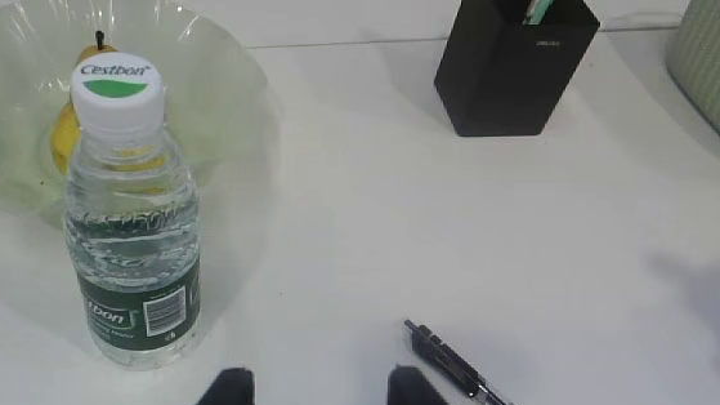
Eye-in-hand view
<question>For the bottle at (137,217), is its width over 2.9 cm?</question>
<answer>yes</answer>
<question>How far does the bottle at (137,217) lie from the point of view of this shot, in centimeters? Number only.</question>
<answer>26</answer>
